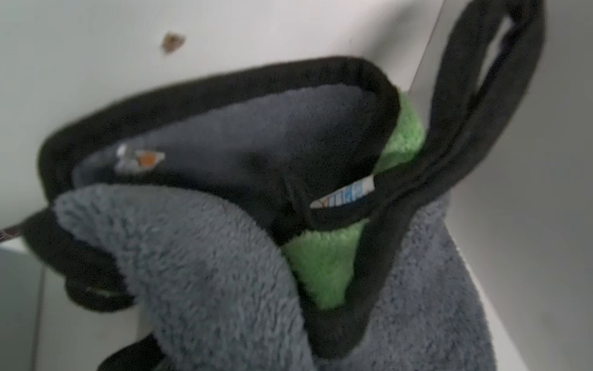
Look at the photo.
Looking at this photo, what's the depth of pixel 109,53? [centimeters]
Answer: It's 6.7 centimeters away.
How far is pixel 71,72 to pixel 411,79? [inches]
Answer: Roughly 4.6 inches.
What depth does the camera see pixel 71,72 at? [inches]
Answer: Looks like 2.6 inches.
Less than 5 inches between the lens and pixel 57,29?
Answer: Yes.
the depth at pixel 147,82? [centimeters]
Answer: Approximately 7.6 centimeters.
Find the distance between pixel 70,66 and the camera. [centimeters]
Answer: Close to 6.6 centimeters.
